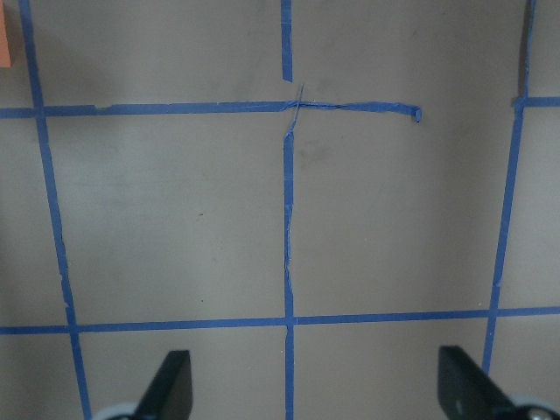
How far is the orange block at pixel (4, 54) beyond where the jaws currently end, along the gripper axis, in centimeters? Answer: 23.3
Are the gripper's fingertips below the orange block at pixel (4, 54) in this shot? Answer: yes
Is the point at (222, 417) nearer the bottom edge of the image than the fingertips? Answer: yes
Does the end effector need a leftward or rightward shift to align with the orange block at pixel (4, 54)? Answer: left
